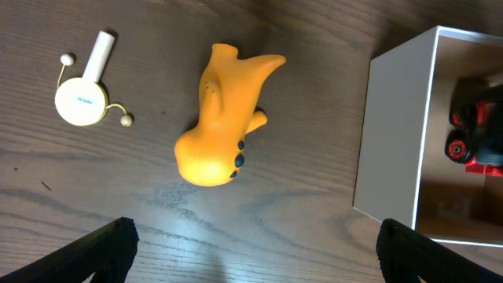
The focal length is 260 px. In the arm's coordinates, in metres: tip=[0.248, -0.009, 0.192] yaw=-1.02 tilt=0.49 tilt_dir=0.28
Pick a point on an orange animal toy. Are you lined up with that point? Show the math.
Orange animal toy: at (210, 145)
Where the gripper would land: (229, 179)
Offset right in the picture ≈ -0.019 m
Offset up in the picture ≈ 0.032 m
Picture right, in the arm's axes = (cos(yaw), sin(yaw)) = (cos(-1.02), sin(-1.02)) = (0.523, -0.852)
Picture up, in the arm's axes = (-sin(yaw), cos(yaw)) = (0.852, 0.523)
Move = offset right × picture right + offset up × picture up = -0.019 × (0.523, -0.852) + 0.032 × (0.852, 0.523) = (0.017, 0.033) m
Goal = tip + move = (0.248, -0.009) + (0.017, 0.033) = (0.265, 0.024) m
Distance to move = √(0.017² + 0.033²) = 0.037 m
Lined up (within 0.02 m)? 0.037 ≥ 0.02, so no
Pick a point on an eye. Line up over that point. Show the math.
Eye: at (240, 158)
Where the gripper would land: (229, 179)
Offset right in the picture ≈ 0.009 m
Offset up in the picture ≈ 0.020 m
Picture right, in the arm's axes = (cos(yaw), sin(yaw)) = (cos(-1.02), sin(-1.02)) = (0.523, -0.852)
Picture up, in the arm's axes = (-sin(yaw), cos(yaw)) = (0.852, 0.523)
Move = offset right × picture right + offset up × picture up = 0.009 × (0.523, -0.852) + 0.020 × (0.852, 0.523) = (0.022, 0.003) m
Goal = tip + move = (0.248, -0.009) + (0.022, 0.003) = (0.270, -0.006) m
Distance to move = √(0.022² + 0.003²) = 0.022 m
Lined up before the move (within 0.02 m)? 0.022 ≥ 0.02, so no
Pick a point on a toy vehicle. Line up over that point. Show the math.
Toy vehicle: at (484, 159)
Where the gripper would land: (229, 179)
Offset right in the picture ≈ 0.225 m
Offset up in the picture ≈ 0.022 m
Picture right, in the arm's axes = (cos(yaw), sin(yaw)) = (cos(-1.02), sin(-1.02)) = (0.523, -0.852)
Picture up, in the arm's axes = (-sin(yaw), cos(yaw)) = (0.852, 0.523)
Move = offset right × picture right + offset up × picture up = 0.225 × (0.523, -0.852) + 0.022 × (0.852, 0.523) = (0.136, -0.180) m
Goal = tip + move = (0.248, -0.009) + (0.136, -0.180) = (0.384, -0.189) m
Distance to move = √(0.136² + (-0.180)²) = 0.226 m
Lined up before the move (within 0.02 m)? 0.226 ≥ 0.02, so no
